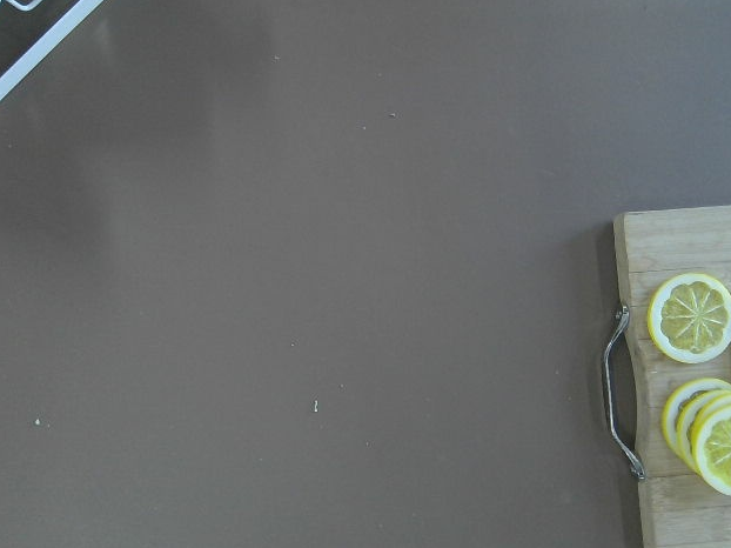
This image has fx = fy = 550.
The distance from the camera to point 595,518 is 0.37 m.
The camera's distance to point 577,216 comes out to 0.38 m.
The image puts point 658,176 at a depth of 0.38 m.
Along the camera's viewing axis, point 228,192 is 0.38 m out.
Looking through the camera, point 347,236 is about 0.38 m away.
